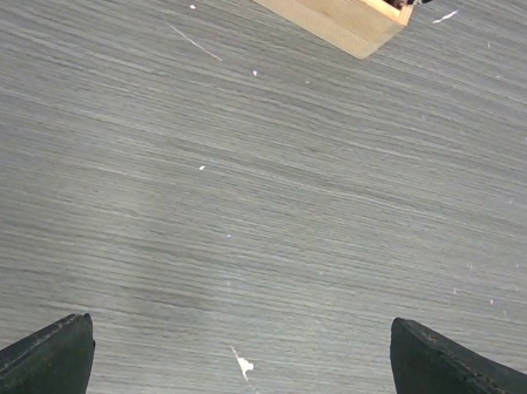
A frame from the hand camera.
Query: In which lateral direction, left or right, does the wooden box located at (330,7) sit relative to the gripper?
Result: Right.
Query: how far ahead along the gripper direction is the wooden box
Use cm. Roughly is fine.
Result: 24 cm.
